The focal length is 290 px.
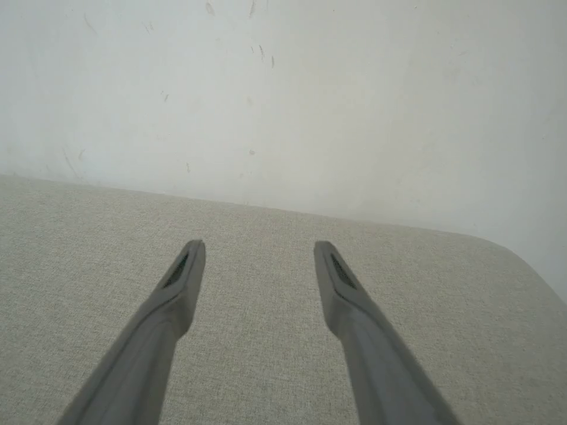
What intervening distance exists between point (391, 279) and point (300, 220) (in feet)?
0.480

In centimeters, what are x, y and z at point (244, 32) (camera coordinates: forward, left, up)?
(41.7, 5.7, 26.2)

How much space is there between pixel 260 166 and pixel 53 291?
36.8 centimetres

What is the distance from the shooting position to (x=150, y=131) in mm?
511

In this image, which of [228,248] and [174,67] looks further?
[174,67]

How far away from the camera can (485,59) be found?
42.0 cm

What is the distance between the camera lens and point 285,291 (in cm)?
29.2

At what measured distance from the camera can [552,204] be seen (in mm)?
537

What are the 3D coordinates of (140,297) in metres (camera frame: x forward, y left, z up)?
(0.258, 0.131, -0.079)

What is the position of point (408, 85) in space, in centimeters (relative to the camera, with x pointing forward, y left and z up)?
(44.5, -18.5, 19.0)

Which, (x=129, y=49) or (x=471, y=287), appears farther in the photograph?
(x=129, y=49)

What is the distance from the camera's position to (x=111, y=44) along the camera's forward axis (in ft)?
1.425

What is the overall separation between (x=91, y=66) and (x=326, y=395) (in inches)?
22.43

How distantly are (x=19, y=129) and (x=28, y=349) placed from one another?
537 mm

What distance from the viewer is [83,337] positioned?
21.7 centimetres

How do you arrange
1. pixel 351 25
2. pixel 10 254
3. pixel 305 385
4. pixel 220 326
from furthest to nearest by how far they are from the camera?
pixel 351 25 > pixel 10 254 > pixel 220 326 > pixel 305 385

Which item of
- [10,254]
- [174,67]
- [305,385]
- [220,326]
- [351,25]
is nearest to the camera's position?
[305,385]

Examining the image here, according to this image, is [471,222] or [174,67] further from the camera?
[471,222]

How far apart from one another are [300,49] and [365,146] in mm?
186

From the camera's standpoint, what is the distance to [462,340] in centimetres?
27.7

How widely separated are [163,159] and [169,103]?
111 millimetres

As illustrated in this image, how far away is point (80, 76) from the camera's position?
464mm

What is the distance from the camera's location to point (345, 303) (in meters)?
0.080
